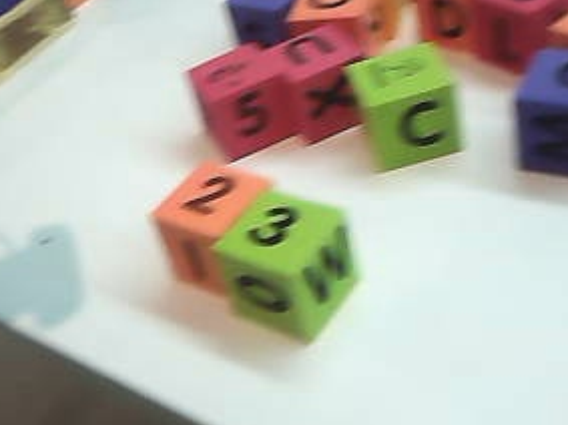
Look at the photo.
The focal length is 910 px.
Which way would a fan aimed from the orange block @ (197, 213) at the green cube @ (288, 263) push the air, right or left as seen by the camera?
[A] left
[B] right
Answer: [B]
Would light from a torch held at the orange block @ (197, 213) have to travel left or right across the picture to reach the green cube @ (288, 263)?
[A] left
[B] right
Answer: [B]
